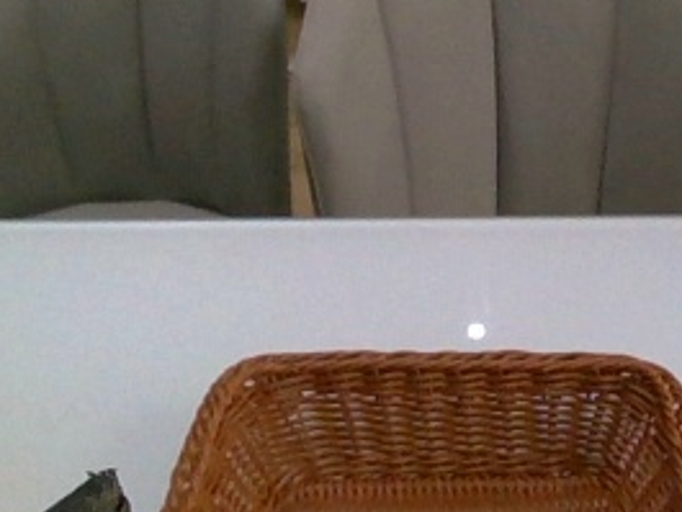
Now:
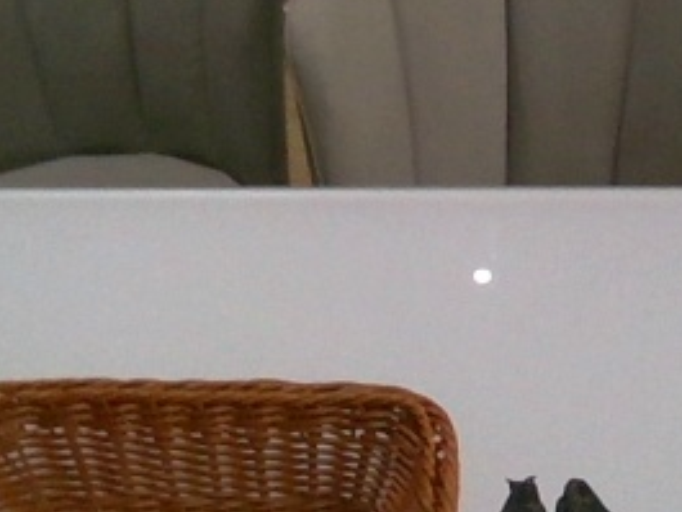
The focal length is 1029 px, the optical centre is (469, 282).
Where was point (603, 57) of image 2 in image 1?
[585, 105]
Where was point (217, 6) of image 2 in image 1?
[227, 61]
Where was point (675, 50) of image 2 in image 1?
[651, 98]
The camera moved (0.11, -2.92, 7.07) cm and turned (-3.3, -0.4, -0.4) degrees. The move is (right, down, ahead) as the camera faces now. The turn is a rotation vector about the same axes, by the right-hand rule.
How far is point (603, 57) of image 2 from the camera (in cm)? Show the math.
Same point in image 1: (585, 105)
Lens distortion: small
With the camera's turn undone = (585, 105) rotated by (3.3, 0.4, 0.4) degrees = (595, 44)
Disparity in y = 44 - 57 = -13 px
Pixels from centre = 44 - 282 = -238 px
Depth = (focal length * move down - pixels from centre * move ahead) / disparity = (1029 * (-2.92) - (-238) * 7.07) / (-13) = (-3004.68 - (-1682.66)) / (-13) = -1322.02 / (-13) = 101.7 cm
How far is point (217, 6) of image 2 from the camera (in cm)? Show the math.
Same point in image 1: (227, 61)
Lens distortion: small
With the camera's turn undone = (227, 61) rotated by (3.3, 0.4, 0.4) degrees = (233, -3)
Disparity in x = 233 - 217 = 16 px
Pixels from centre = 233 - 469 = -236 px
Depth = (focal length * move right - pixels from centre * move ahead) / disparity = (1029 * 0.11 - (-236) * 7.07) / 16 = (113.19 - (-1668.52)) / 16 = 1781.71 / 16 = 111.4 cm
